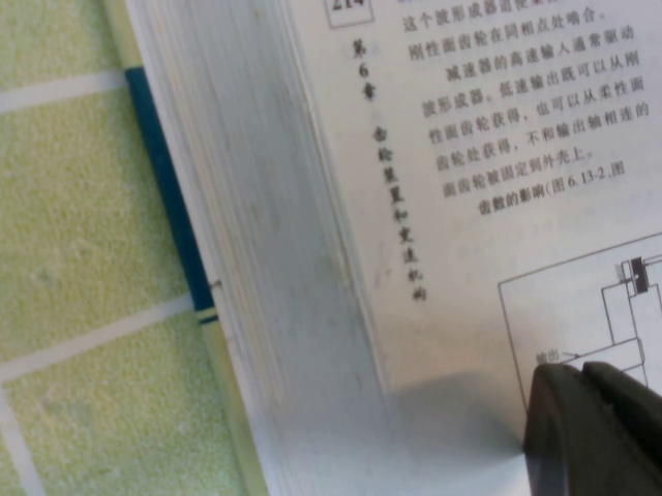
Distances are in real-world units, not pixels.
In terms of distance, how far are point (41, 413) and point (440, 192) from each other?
84 mm

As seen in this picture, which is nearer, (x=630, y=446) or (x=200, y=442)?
(x=630, y=446)

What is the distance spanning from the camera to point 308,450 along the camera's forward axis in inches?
4.82

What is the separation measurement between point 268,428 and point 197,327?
24mm

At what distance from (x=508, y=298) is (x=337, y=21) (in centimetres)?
6.2

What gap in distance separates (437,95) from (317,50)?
2.5 centimetres

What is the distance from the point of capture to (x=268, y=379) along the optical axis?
0.122 metres

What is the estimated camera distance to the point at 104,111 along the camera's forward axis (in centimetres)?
11.9

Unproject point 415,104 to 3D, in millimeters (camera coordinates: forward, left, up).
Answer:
(121, -17, 30)

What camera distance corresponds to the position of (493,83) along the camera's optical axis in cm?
12.6

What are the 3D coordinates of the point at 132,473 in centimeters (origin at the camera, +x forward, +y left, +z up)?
(12.1, 3.7, -4.0)

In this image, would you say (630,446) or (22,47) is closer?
(630,446)

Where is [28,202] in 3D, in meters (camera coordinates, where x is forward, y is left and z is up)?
(0.114, 0.054, 0.011)

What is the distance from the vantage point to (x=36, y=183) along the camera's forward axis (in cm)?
11.5

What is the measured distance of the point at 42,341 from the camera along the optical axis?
0.115 metres

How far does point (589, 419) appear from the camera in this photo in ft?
0.284

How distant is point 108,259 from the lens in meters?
0.119

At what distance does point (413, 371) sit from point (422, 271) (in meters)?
0.019

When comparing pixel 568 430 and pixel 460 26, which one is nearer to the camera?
pixel 568 430

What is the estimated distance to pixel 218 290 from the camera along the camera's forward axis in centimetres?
12.0
